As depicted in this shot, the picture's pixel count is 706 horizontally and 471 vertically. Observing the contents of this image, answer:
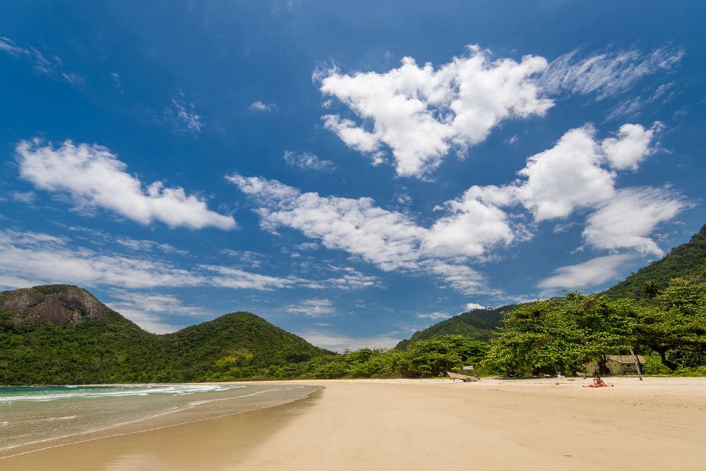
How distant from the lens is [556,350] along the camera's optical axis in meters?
22.4

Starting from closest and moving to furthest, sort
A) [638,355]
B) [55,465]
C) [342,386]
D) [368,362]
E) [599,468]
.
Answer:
1. [599,468]
2. [55,465]
3. [638,355]
4. [342,386]
5. [368,362]

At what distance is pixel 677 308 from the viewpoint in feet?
90.6

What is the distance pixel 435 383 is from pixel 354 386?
11.0 meters

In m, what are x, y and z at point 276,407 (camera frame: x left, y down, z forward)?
(4.15, 9.32, 17.88)

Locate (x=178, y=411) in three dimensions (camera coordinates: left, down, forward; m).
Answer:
(9.14, 9.22, 17.25)

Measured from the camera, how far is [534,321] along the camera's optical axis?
83.9ft

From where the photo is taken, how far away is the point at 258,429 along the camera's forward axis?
1009 centimetres

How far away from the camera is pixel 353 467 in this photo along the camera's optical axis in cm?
509

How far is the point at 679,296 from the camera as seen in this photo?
29.0 m

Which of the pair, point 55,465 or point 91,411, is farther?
point 91,411

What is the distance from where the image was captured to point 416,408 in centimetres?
1256

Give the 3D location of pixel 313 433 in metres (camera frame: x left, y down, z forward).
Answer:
(1.01, 5.12, 8.52)

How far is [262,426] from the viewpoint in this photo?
10.5 m

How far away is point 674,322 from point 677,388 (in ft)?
48.3

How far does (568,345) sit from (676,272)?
2201 inches

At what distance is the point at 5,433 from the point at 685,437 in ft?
60.5

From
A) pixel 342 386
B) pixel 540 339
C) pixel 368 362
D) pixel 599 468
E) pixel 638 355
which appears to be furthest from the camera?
pixel 368 362

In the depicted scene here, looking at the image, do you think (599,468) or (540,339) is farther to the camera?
(540,339)

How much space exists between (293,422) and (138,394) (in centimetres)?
3722

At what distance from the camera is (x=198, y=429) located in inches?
417

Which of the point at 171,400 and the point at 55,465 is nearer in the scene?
the point at 55,465

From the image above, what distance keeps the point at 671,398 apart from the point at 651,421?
17.1 feet
